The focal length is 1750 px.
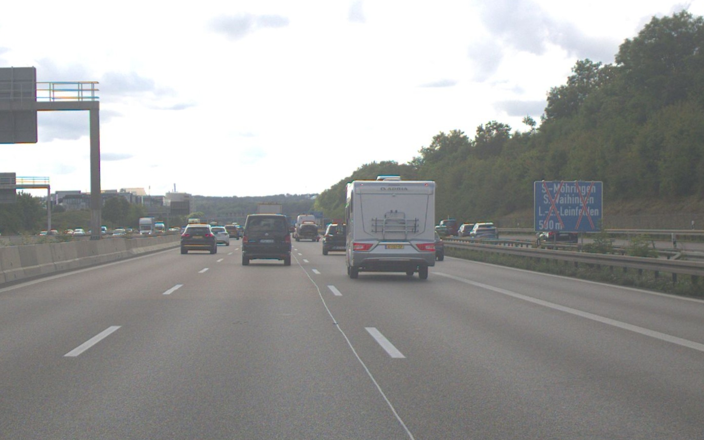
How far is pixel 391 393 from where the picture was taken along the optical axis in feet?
52.2

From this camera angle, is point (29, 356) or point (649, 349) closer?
point (29, 356)

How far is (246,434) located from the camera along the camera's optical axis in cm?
1263

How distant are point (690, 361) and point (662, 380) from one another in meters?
2.53

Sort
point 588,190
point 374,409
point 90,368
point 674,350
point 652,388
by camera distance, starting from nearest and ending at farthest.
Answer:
1. point 374,409
2. point 652,388
3. point 90,368
4. point 674,350
5. point 588,190

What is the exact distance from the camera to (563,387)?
16.7m

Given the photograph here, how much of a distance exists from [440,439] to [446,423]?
0.98m

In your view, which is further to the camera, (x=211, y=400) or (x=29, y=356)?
(x=29, y=356)

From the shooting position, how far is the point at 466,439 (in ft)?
40.8

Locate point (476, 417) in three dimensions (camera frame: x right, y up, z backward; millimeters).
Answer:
(987, -1554, -13916)

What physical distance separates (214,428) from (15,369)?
551cm

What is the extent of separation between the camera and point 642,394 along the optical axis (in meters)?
16.0

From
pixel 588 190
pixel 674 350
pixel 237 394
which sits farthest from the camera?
pixel 588 190

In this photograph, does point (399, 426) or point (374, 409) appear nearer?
point (399, 426)

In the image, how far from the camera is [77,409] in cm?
1431

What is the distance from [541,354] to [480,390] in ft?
14.8

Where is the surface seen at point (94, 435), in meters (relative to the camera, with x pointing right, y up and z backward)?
(-1.83, -1.52, -12.40)

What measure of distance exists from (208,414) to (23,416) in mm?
1455

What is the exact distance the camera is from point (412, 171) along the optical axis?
48754 mm

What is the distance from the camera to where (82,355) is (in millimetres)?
19868

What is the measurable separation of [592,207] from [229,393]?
55291 millimetres

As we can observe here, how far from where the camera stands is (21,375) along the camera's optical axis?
1733 cm

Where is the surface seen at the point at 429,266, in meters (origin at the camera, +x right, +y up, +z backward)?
(2.16, -1.29, -48.99)
